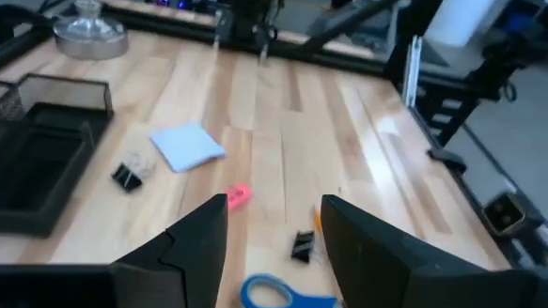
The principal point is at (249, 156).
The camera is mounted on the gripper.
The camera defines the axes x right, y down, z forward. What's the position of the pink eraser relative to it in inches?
-0.4, 1.7, 14.2
